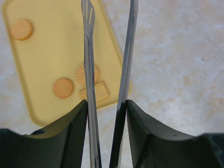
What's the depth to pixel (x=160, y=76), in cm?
32.2 cm

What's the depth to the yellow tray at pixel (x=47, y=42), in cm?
33.2 cm

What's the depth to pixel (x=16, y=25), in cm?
32.6 cm

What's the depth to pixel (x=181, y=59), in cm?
32.6 cm

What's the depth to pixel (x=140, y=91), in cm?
32.0 cm

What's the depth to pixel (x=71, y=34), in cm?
33.3 cm

